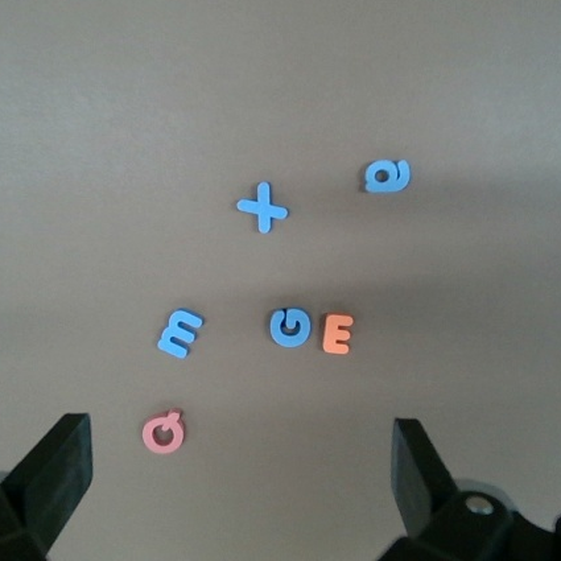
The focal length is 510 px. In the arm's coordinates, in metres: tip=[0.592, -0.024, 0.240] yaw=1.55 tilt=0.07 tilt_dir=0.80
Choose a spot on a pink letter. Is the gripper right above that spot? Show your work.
Pink letter: at (164, 433)
Going straight down, the gripper lands at: (246, 287)
Offset right in the picture: about -0.072 m
Offset up in the picture: about -0.122 m
Picture right, in the arm's axes = (cos(yaw), sin(yaw)) = (cos(1.55), sin(1.55)) = (0.021, 1.000)
Picture up, in the arm's axes = (-sin(yaw), cos(yaw)) = (-1.000, 0.021)
Move = offset right * picture right + offset up * picture up = -0.072 * (0.021, 1.000) + (-0.122) * (-1.000, 0.021) = (0.120, -0.075) m
Goal = tip + move = (0.592, -0.024) + (0.120, -0.075) = (0.712, -0.099) m
Length of the move = sqrt(0.120^2 + (-0.075)^2) = 0.142 m
Lined up (within 0.02 m)? 0.142 >= 0.02, so no
